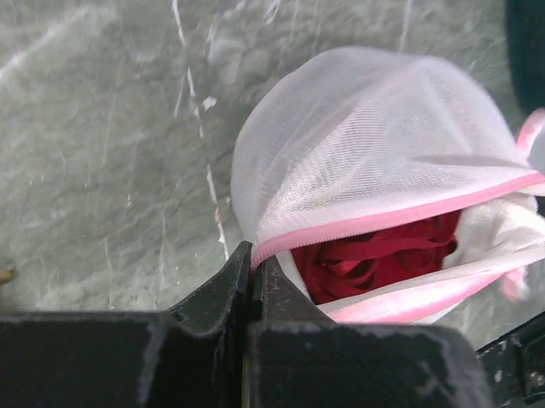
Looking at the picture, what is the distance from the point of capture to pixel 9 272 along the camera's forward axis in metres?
0.18

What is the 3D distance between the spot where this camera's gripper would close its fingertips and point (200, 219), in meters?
0.09

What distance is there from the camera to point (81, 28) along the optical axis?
19.3cm

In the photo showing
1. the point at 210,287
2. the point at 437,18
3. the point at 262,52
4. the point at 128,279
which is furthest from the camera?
the point at 437,18

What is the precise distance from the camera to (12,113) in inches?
7.17

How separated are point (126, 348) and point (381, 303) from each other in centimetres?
15.4

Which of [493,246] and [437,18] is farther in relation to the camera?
[437,18]

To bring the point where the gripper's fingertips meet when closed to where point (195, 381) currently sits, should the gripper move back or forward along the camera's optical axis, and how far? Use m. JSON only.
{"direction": "back", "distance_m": 0.102}

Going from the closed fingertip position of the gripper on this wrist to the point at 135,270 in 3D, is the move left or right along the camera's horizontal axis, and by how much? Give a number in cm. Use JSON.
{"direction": "left", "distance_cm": 7.3}

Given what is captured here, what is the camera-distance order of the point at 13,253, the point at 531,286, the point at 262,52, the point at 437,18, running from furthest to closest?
the point at 531,286 > the point at 437,18 > the point at 262,52 > the point at 13,253

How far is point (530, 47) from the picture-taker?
324mm

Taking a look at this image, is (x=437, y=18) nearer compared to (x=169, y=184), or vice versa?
(x=169, y=184)

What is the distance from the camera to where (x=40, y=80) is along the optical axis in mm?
187

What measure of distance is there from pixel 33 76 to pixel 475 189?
8.80 inches

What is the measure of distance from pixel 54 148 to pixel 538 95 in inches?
15.55

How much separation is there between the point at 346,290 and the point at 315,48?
0.17 m

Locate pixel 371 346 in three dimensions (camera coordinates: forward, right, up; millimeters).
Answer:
(32, 9, -13)

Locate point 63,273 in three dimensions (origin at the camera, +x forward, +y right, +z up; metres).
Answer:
(0.196, -0.112, -0.037)

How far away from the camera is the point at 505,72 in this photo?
1.113 ft

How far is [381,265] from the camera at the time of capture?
201mm

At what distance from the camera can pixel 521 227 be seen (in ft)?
0.72

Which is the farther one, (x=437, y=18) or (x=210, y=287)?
(x=437, y=18)

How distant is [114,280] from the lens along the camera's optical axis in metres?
0.21

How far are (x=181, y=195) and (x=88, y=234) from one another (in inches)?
2.17

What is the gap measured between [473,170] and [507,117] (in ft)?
0.72

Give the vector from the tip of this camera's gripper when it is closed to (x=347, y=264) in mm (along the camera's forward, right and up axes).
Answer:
(43, 45, -13)

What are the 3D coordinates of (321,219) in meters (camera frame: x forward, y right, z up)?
(0.129, 0.017, -0.006)
